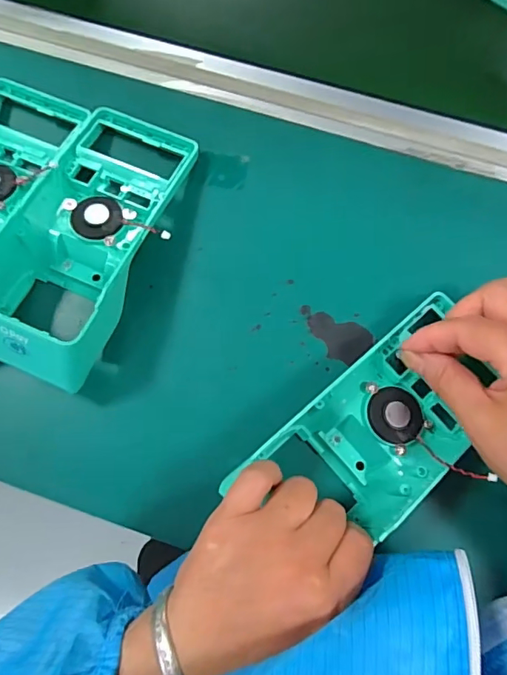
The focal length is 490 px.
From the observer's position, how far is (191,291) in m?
0.337

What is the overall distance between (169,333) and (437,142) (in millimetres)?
229

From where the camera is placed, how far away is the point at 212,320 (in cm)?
33.4

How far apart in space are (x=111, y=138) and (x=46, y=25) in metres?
0.110

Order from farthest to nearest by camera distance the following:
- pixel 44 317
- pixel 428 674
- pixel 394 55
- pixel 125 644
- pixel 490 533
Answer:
pixel 394 55 → pixel 44 317 → pixel 490 533 → pixel 125 644 → pixel 428 674

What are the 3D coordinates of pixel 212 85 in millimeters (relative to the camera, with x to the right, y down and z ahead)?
(-31, -185, 368)

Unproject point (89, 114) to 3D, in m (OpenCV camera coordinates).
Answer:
(-0.115, -0.156, 0.347)

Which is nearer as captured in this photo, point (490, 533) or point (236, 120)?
point (490, 533)

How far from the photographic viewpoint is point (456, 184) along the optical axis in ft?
1.129

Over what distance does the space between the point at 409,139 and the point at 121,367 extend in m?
0.255

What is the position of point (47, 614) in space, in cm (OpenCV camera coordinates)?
(-10.9, 14.7, 24.6)

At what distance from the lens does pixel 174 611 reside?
0.226m

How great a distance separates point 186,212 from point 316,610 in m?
0.259

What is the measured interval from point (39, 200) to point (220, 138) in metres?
0.133

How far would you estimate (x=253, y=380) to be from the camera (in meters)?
0.326

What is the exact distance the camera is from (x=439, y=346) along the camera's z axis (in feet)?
0.874

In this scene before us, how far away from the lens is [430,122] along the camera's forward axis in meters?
0.357

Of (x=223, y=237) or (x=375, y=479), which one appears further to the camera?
(x=223, y=237)

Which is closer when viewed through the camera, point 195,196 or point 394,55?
point 195,196

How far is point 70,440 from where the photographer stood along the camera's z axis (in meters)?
0.329

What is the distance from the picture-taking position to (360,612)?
8.07 inches

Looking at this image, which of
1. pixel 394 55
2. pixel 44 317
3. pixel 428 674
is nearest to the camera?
pixel 428 674

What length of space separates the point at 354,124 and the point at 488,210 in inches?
4.34
